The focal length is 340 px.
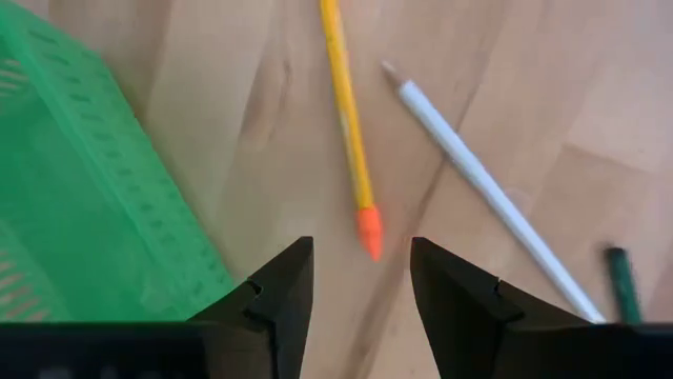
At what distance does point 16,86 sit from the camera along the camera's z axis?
0.484 feet

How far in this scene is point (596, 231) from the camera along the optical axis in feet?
0.522

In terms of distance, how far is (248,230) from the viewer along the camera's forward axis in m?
0.163

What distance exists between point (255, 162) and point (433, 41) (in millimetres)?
93

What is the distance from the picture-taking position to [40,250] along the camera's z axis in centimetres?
16.4

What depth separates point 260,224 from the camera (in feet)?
0.532

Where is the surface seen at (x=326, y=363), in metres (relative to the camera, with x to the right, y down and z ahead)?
(-0.003, 0.090, 0.178)

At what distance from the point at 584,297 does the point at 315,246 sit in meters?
0.130

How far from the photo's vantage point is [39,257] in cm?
16.4

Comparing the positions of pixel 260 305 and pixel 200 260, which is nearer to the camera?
pixel 260 305

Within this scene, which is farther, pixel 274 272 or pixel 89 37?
pixel 89 37

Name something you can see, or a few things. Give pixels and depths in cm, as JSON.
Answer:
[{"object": "orange pencil", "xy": [347, 126], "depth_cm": 14.7}, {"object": "white pencil", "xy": [484, 190], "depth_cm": 15.3}]

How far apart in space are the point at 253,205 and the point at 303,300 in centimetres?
8.4

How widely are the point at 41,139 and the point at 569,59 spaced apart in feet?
0.773

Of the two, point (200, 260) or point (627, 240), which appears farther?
point (627, 240)

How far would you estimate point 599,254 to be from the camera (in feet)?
0.530

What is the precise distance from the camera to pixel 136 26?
144mm

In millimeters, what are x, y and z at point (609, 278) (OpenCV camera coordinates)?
(134, 42, 164)
